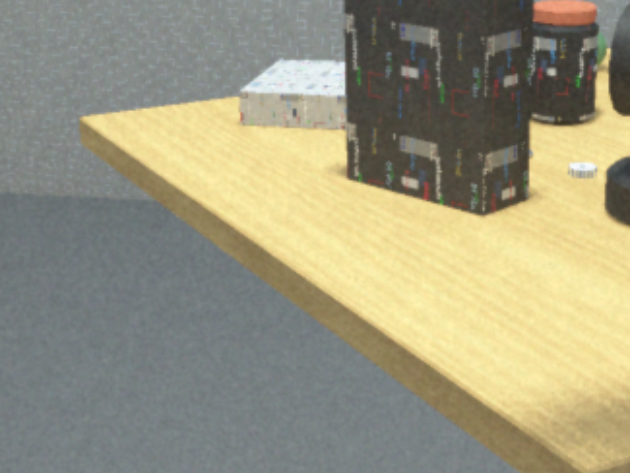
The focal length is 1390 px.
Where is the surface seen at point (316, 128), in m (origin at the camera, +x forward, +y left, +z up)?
(1.342, -0.002, 0.104)

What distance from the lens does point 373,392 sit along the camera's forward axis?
279.2 centimetres

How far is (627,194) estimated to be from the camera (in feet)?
3.412

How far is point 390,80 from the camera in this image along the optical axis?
111.5 centimetres

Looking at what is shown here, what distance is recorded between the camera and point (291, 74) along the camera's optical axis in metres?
1.412

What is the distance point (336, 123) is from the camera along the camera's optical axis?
52.52 inches

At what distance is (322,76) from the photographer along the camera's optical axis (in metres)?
1.401

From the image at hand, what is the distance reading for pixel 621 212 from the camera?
104.9cm

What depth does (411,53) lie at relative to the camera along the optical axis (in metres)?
1.091

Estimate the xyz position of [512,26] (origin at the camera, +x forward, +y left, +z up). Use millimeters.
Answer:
(1051, -151, 160)

